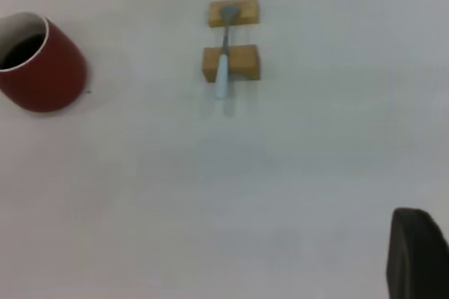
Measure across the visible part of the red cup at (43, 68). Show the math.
Physical size ~ 10.6 cm
Edge pixels: (43, 16), (43, 112)
Size in the image = 112 - 16 = 96 px
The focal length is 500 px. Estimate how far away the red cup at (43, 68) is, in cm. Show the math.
Distance = focal length * physical size / size in the image = 500 * 10.6 / 96 = 55.2 cm
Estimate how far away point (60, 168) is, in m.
0.535
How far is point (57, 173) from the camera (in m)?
0.532
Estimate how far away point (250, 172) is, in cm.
50.5
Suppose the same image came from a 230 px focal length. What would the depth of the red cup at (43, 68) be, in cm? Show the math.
Distance = focal length * physical size / size in the image = 230 * 10.6 / 96 = 25.4 cm
